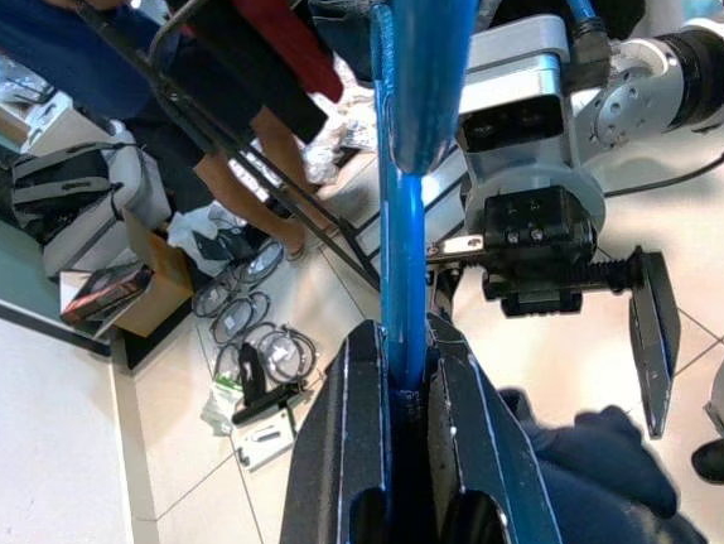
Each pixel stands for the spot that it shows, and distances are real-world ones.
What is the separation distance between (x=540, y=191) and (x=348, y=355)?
0.171 metres

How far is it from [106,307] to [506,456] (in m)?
1.515

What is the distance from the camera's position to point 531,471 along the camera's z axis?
0.215ft

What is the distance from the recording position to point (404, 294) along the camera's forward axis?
0.077 metres

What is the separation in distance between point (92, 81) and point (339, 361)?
1.054 m

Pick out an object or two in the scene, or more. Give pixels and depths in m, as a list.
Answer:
- blue bar [402, 244]: 0.075 m

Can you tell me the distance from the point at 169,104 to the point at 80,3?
17.7 cm

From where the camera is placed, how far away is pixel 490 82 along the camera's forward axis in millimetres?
199

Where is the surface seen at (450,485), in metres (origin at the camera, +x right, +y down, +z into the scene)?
(0.011, 0.027, 0.065)

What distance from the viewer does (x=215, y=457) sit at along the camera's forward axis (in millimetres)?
1215

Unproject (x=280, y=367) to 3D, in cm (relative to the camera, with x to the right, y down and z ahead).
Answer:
(-20.1, 23.7, 125.9)

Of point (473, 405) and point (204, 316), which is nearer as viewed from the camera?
point (473, 405)

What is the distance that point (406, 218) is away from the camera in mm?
74

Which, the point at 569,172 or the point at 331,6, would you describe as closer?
the point at 569,172

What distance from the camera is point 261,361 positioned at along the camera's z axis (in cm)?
128.9

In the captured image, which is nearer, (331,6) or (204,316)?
(331,6)

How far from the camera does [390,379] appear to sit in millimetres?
82

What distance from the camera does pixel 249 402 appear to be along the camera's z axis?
1.224 m
